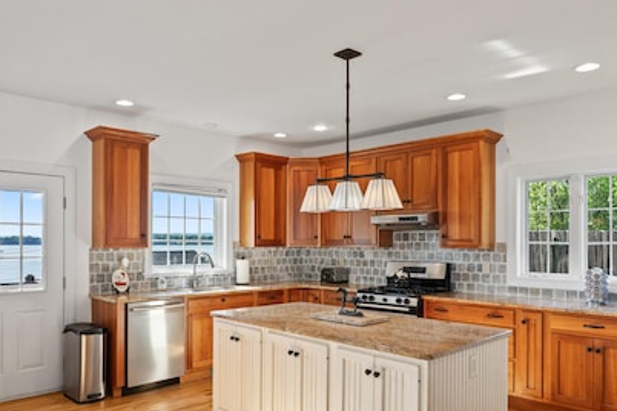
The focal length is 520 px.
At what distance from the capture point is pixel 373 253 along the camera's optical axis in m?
6.01

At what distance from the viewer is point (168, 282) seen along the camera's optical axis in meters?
5.31

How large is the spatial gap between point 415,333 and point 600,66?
7.79ft

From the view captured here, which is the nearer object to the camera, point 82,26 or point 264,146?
point 82,26

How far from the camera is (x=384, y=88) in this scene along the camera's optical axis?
4.22 meters

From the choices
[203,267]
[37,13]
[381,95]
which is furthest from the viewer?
[203,267]

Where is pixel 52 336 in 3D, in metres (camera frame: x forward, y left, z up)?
(4.49, 2.28, -1.17)

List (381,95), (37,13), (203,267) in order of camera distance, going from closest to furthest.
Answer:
(37,13), (381,95), (203,267)

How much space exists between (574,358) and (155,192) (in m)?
4.07

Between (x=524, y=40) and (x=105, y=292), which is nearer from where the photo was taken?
(x=524, y=40)

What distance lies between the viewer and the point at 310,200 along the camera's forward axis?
3335 mm

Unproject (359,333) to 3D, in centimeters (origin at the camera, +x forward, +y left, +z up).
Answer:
(285, -28, -71)

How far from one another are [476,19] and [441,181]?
221 cm

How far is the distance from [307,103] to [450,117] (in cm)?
147

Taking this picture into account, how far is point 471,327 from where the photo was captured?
3.01 m

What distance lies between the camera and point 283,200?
617cm

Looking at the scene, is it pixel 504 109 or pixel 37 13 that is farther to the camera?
pixel 504 109

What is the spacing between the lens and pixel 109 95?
4427mm

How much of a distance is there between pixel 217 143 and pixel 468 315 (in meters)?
3.25

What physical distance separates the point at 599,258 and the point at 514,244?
68 centimetres

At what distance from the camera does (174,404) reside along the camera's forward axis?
13.9ft

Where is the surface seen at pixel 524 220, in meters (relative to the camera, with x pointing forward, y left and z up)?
(4.81, -1.97, -0.14)

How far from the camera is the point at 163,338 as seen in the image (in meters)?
4.67
